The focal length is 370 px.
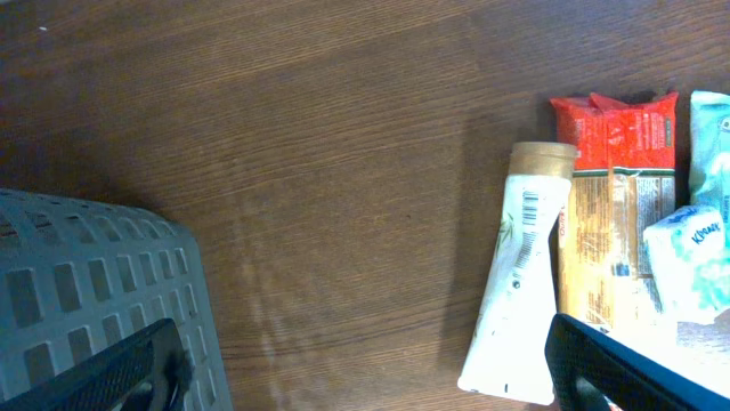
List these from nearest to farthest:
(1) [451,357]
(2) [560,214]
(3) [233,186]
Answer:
(2) [560,214], (1) [451,357], (3) [233,186]

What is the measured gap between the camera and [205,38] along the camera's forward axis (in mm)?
362

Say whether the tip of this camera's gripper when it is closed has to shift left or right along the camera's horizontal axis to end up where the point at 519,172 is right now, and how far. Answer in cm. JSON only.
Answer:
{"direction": "right", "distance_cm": 12.0}

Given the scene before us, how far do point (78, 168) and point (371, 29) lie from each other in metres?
0.328

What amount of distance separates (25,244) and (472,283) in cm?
30.7

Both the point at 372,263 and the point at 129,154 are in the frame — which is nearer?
the point at 372,263

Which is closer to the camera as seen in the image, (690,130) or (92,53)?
(690,130)

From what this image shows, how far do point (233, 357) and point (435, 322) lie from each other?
19.7 centimetres

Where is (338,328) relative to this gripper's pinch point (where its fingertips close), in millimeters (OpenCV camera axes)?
(-26, 80, 251)

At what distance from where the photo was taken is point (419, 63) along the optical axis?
339mm

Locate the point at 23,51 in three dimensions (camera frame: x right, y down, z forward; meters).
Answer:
(-0.359, -0.162, 0.384)

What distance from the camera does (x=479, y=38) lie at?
33.3 cm

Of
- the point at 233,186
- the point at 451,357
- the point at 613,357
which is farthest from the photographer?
the point at 233,186

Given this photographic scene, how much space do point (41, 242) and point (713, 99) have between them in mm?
465

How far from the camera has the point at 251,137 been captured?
1.171 ft

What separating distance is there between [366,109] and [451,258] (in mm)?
158

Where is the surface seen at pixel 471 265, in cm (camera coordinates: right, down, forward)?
(9.4, 5.3, 33.3)

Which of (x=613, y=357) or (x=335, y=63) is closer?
(x=613, y=357)

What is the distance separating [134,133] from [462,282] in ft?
1.159

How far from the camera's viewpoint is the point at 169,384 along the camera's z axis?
92mm

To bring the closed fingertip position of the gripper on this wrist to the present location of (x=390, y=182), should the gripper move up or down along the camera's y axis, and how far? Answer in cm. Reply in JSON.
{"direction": "up", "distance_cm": 5.6}

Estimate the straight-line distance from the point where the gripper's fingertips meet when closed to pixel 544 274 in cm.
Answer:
24.3

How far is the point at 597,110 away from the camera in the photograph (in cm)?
29.5

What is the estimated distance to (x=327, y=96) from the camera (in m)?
0.349

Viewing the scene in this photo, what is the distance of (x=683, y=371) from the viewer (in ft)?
1.024

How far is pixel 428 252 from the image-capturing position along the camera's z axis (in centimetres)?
33.8

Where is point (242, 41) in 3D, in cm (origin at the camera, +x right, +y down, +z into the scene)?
(-12.1, -16.0, 35.8)
